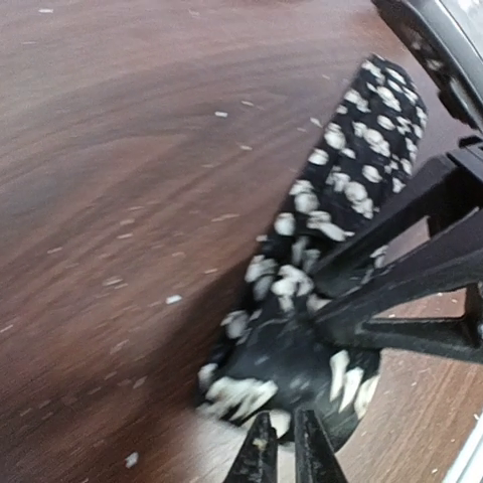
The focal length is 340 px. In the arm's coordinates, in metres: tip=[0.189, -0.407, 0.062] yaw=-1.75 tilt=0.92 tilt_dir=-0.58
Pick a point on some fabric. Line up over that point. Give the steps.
Fabric: pixel (270, 364)
Where the gripper would land: (263, 418)
Gap right in the image: about 0.000 m
Gap up in the image: about 0.019 m
Image right, in the arm's axes = (cos(yaw), sin(yaw)) = (cos(-1.75), sin(-1.75)) = (-0.178, -0.984)
Image up, in the arm's axes = (-sin(yaw), cos(yaw)) = (0.984, -0.178)
Move = gap right * image right + gap up * image up = 0.000 * (-0.178, -0.984) + 0.019 * (0.984, -0.178) = (0.019, -0.003) m
New position = tip + move = (0.189, -0.407) + (0.019, -0.003) = (0.208, -0.410) m
Length of the move = sqrt(0.019^2 + (-0.003)^2) = 0.019 m
Lined up to begin with (within 0.02 m)? 0.019 < 0.02, so yes
